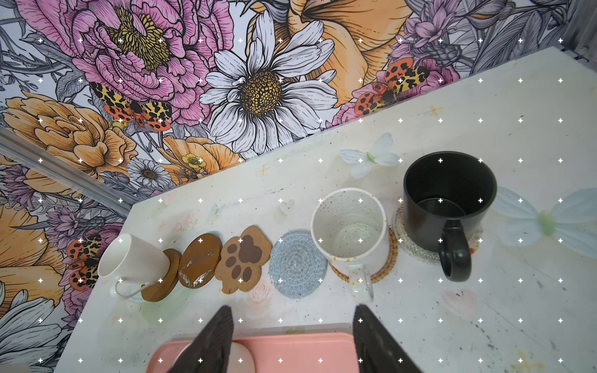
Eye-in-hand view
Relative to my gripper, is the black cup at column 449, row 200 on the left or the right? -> Right
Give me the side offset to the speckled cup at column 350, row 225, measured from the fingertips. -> Right: 9.6 centimeters
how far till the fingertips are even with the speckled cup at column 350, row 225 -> 21.7 centimeters
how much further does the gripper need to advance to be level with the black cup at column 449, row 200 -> 19.3 centimeters
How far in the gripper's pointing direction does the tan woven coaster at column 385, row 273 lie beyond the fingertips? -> 15.4 centimeters
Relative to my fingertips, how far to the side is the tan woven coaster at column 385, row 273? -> Right: 13.2 centimeters
